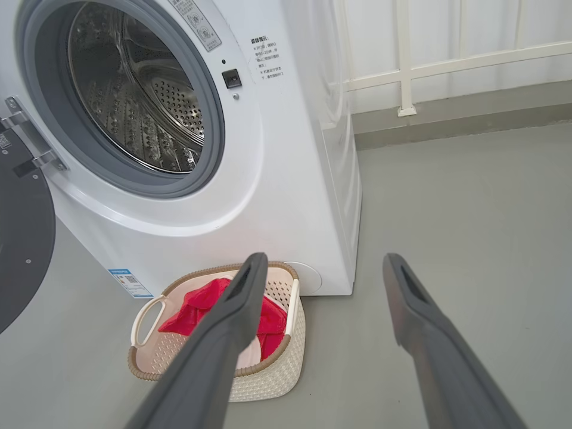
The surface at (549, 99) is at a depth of 916 millimeters.
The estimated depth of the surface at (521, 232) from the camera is 589 millimeters.
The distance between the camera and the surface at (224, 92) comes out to 412 millimeters.
